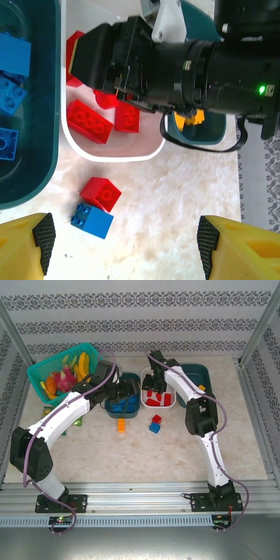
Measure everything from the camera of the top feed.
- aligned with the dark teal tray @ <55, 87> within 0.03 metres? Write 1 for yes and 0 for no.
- 0
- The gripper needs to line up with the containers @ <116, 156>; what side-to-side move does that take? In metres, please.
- Left by 0.011 metres.
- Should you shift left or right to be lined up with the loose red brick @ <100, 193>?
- Left.
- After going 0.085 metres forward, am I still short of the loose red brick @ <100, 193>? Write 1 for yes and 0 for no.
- 1
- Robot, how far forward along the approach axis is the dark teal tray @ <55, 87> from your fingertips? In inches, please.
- 6.4 inches.
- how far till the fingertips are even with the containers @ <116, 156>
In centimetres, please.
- 17.7 centimetres.
